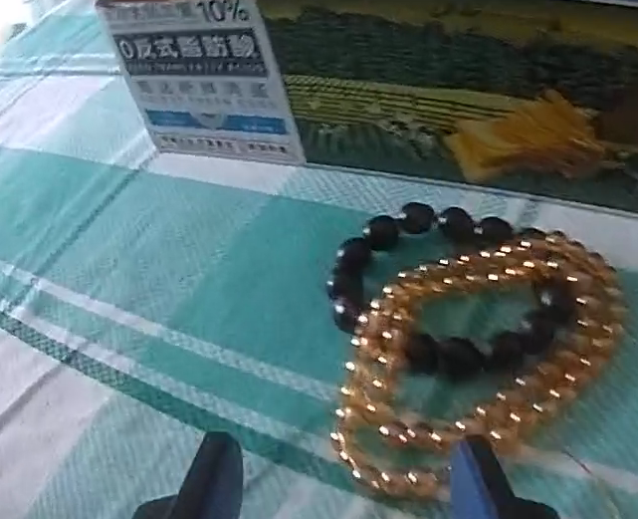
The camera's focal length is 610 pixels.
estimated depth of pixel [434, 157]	21.9cm.
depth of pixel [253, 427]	17.3cm.
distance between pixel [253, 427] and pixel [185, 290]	6.6cm.
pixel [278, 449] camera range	16.6cm.
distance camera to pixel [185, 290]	21.9cm.
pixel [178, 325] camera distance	20.7cm.
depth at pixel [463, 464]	10.8cm.
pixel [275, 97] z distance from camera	23.0cm.
